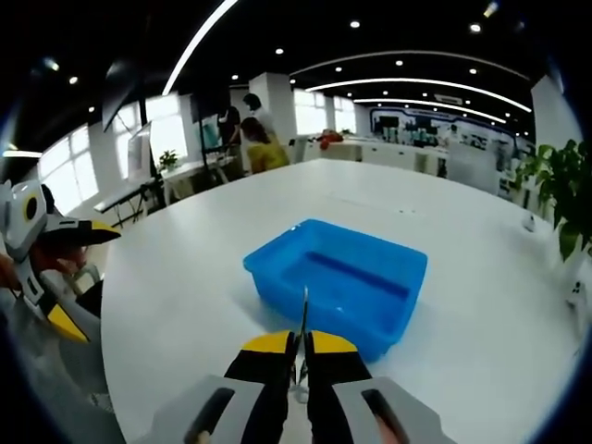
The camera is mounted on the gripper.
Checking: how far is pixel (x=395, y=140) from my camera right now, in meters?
4.279 m

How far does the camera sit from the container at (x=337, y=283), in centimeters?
23.1 cm

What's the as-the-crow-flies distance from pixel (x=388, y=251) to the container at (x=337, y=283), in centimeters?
7.3 cm

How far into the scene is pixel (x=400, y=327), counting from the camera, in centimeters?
11.5 cm

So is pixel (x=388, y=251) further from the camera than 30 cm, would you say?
no

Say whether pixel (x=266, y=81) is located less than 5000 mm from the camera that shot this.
yes

